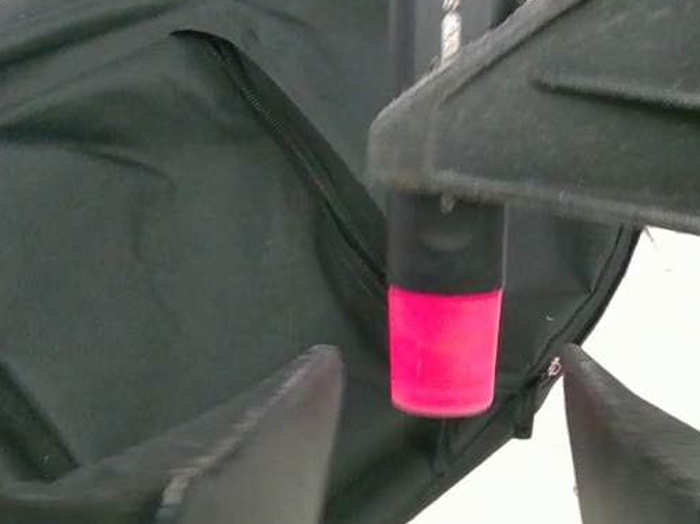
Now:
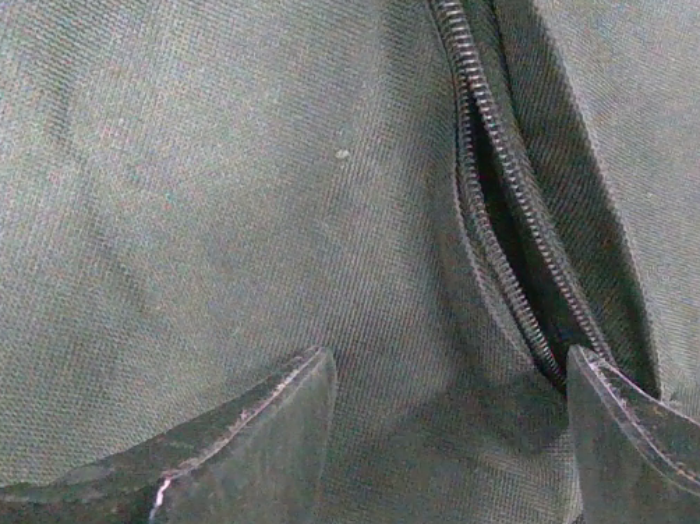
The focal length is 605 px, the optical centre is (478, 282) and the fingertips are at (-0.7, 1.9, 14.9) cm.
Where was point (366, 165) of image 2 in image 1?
[281, 246]
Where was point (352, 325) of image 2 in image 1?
[287, 325]
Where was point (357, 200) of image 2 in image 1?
[280, 263]
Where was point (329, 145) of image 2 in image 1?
[262, 240]
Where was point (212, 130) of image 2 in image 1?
[204, 244]
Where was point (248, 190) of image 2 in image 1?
[224, 267]
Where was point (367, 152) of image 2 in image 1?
[280, 240]
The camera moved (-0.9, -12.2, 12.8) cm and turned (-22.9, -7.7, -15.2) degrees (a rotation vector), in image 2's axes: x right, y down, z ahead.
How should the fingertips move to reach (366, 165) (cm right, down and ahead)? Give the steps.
Match in image 1: (281, 246)
Lens distortion: small
Without the rotation = (281, 246) rotated by (22.9, 7.7, 15.2) degrees = (400, -56)
Parallax in y = -56 - 165 = -221 px
Pixels from centre = -56 - 282 = -338 px
Depth = (focal length × move down - pixels from centre × move ahead) / parallax = (605 × (-12.2) - (-338) × 12.8) / (-221) = (-7381 - (-4326.4)) / (-221) = -3054.6 / (-221) = 13.8 cm
Right of the camera = (x - centre x) × depth / focal length = (366 - 478) × 13.8 / 605 = -2.6 cm
Down from the camera = (y - centre y) × depth / focal length = (165 - 282) × 13.8 / 605 = -2.7 cm
Offset = (right, down, depth) - fingertips = (-2.6, -2.7, 13.8) - (-0.7, 1.9, 14.9) = (-1.9, -4.6, -1.1) cm
If I closed now, would that point be between the fingertips? no
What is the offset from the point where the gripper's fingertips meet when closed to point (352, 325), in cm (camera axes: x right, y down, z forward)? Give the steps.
Match in image 1: (287, 325)
Lens distortion: small
Without the rotation = (287, 325) rotated by (22.9, 7.7, 15.2) degrees = (392, 37)
Parallax in y = 37 - 325 = -288 px
Pixels from centre = 37 - 282 = -245 px
Depth = (focal length × move down - pixels from centre × move ahead) / parallax = (605 × (-12.2) - (-245) × 12.8) / (-288) = (-7381 - (-3136)) / (-288) = -4245 / (-288) = 14.7 cm
Right of the camera = (x - centre x) × depth / focal length = (352 - 478) × 14.7 / 605 = -3.1 cm
Down from the camera = (y - centre y) × depth / focal length = (325 - 282) × 14.7 / 605 = 1.0 cm
Offset = (right, down, depth) - fingertips = (-3.1, 1.0, 14.7) - (-0.7, 1.9, 14.9) = (-2.4, -0.9, -0.2) cm
If I closed now, would that point be between the fingertips? maybe
